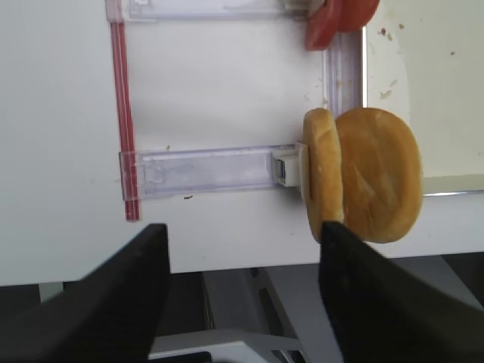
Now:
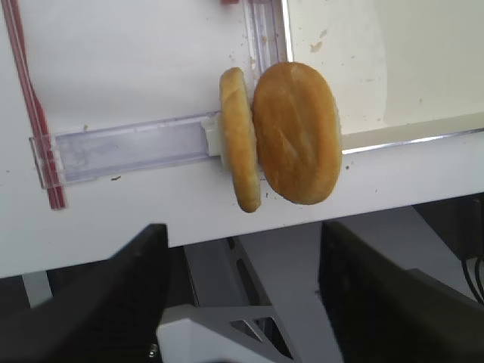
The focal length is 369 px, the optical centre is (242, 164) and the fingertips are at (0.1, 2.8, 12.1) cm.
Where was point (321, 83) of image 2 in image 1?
[406, 131]
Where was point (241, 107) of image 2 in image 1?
[335, 146]
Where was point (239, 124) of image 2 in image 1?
[333, 161]
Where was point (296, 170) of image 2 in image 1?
[372, 209]
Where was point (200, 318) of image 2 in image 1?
[251, 343]
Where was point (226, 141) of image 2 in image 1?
[314, 175]
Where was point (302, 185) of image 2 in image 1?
[378, 224]
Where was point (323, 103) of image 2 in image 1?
[408, 150]
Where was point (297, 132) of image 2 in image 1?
[377, 173]
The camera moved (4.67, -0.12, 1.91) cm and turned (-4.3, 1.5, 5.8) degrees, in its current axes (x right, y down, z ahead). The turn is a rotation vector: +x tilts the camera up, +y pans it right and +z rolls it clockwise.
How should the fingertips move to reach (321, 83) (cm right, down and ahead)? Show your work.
In image 1: (406, 131)
Lens distortion: small
With the camera's turn undone = (406, 131) rotated by (4.3, -1.5, -5.8) degrees = (391, 87)
Disparity in x = 391 - 321 = 70 px
Pixels from centre = 391 - 242 = 149 px
Depth = (focal length × move right - pixels from centre × move ahead) / disparity = (369 × 4.67 - 149 × 1.91) / 70 = (1723.23 - 284.59) / 70 = 1438.64 / 70 = 20.6 cm
Right of the camera = (x - centre x) × depth / focal length = (321 - 242) × 20.6 / 369 = 4.4 cm
Down from the camera = (y - centre y) × depth / focal length = (83 - 164) × 20.6 / 369 = -4.5 cm
Offset = (right, down, depth) - fingertips = (4.4, -4.5, 20.6) - (0.1, 2.8, 12.1) = (4.3, -7.3, 8.5) cm
Is that point where the fingertips would close? no
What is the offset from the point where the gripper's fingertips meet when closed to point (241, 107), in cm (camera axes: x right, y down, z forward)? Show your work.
In image 1: (335, 146)
Lens distortion: small
With the camera's turn undone = (335, 146) rotated by (4.3, -1.5, -5.8) degrees = (322, 109)
Disparity in x = 322 - 241 = 81 px
Pixels from centre = 322 - 242 = 80 px
Depth = (focal length × move right - pixels from centre × move ahead) / disparity = (369 × 4.67 - 80 × 1.91) / 81 = (1723.23 - 152.8) / 81 = 1570.43 / 81 = 19.4 cm
Right of the camera = (x - centre x) × depth / focal length = (241 - 242) × 19.4 / 369 = -0.1 cm
Down from the camera = (y - centre y) × depth / focal length = (107 - 164) × 19.4 / 369 = -3.0 cm
Offset = (right, down, depth) - fingertips = (-0.1, -3.0, 19.4) - (0.1, 2.8, 12.1) = (-0.2, -5.8, 7.3) cm
Is that point where the fingertips would close? no
